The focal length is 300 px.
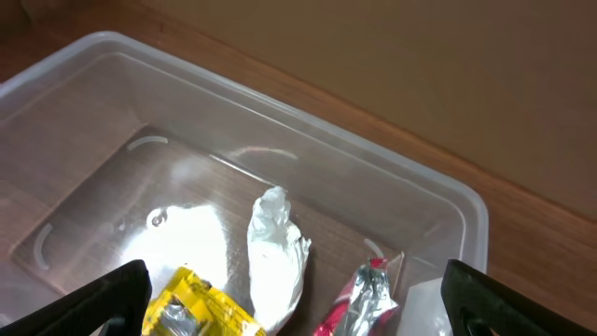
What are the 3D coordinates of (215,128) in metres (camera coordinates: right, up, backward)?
(-0.075, 0.036, -0.270)

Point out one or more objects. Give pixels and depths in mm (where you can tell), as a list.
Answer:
- clear tub (448, 200)
- tissue (275, 246): 216 mm

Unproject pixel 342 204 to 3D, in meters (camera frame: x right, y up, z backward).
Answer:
(0.038, -0.031, -0.265)

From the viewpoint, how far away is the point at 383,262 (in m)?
0.251

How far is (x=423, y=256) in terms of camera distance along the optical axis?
0.723ft

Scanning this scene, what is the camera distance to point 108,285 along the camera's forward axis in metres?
0.076

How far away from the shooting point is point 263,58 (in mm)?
372

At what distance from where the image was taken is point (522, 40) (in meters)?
0.221

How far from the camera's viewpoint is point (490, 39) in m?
0.232

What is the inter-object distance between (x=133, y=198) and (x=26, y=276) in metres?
0.092

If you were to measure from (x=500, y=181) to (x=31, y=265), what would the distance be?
17.12 inches

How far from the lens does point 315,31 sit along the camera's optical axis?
30.7 centimetres

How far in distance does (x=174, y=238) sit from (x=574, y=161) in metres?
0.356

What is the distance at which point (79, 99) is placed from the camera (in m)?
0.247

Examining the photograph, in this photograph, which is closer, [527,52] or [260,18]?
[527,52]

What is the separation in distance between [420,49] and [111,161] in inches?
11.99

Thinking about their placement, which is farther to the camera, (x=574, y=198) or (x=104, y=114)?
(x=574, y=198)

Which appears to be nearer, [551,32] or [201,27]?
[551,32]
